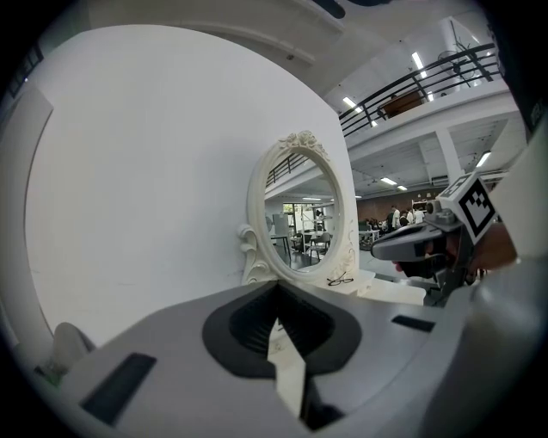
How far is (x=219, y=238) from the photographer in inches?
16.15

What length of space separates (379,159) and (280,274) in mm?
3653

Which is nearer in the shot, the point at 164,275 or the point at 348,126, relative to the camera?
the point at 164,275

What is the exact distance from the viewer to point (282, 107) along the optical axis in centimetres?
55.4

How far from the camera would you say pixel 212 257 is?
39.7cm

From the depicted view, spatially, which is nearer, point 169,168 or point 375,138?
point 169,168

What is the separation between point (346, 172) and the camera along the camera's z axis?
76.3 centimetres

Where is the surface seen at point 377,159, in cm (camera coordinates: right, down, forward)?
(248.1, -143.4, 247.7)

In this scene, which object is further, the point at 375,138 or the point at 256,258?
the point at 375,138

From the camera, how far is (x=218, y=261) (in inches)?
15.95

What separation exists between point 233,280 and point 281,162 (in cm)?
50.4

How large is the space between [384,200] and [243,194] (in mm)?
6789

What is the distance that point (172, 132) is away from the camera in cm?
33.7

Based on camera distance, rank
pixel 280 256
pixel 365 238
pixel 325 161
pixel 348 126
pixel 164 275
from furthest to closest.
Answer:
pixel 365 238
pixel 348 126
pixel 325 161
pixel 280 256
pixel 164 275

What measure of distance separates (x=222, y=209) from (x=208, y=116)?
373 millimetres

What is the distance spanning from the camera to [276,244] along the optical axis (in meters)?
0.499

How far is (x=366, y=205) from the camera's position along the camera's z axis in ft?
17.525

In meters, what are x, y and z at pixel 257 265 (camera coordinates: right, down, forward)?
(-0.056, 0.161, 0.432)

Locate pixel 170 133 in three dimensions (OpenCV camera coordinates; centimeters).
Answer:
(-36.1, -29.8, 33.5)

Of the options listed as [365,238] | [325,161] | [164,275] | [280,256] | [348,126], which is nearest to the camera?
[164,275]

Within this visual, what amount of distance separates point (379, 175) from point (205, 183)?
5.173 m

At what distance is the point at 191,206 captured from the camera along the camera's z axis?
0.373 metres

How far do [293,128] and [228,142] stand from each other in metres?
0.352
